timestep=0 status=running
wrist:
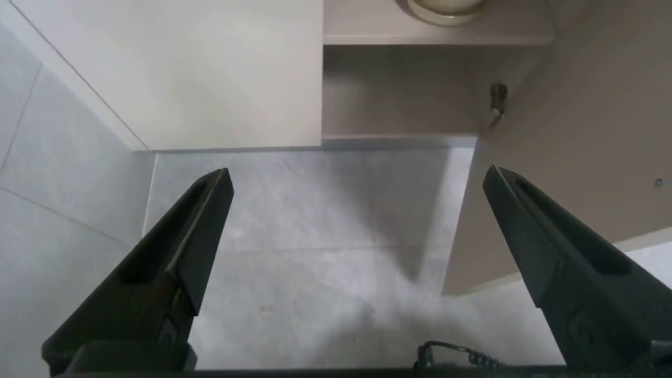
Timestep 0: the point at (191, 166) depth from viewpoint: 87.9 centimeters.
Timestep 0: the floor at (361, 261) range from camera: 81.5 centimeters.
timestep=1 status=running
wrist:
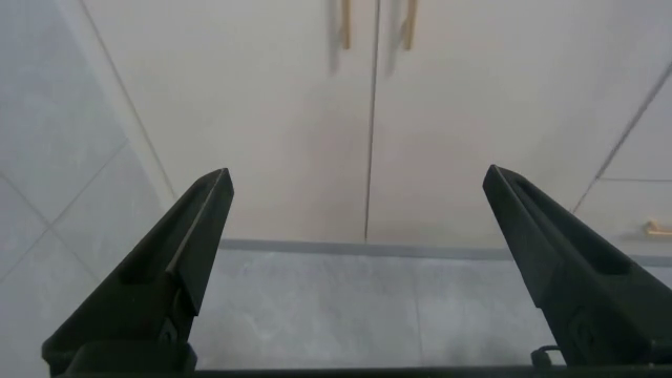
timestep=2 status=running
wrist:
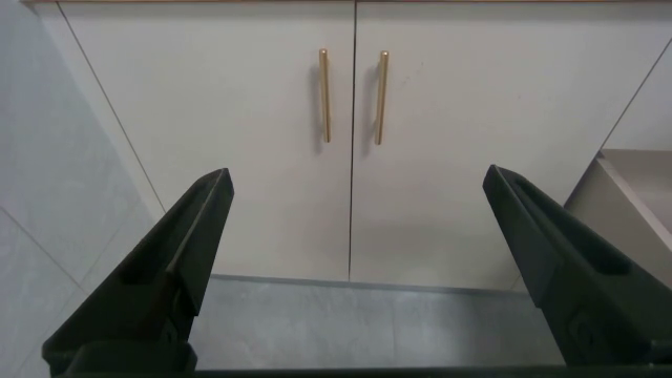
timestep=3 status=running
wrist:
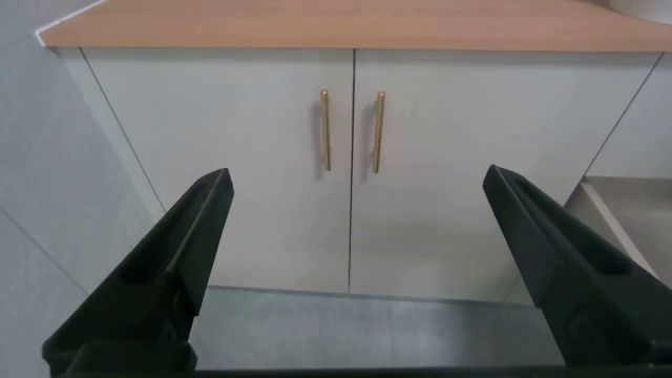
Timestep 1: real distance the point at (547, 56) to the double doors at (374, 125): 25.7 centimeters.
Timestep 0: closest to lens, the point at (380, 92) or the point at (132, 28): The point at (132, 28).
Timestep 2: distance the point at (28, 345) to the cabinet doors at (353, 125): 55.3 centimeters.
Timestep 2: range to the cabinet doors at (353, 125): 54.2 centimeters.
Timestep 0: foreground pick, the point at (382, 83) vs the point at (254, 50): The point at (254, 50).
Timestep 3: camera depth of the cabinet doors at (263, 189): 65.0 centimeters.
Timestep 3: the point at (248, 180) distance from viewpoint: 63.4 centimeters.
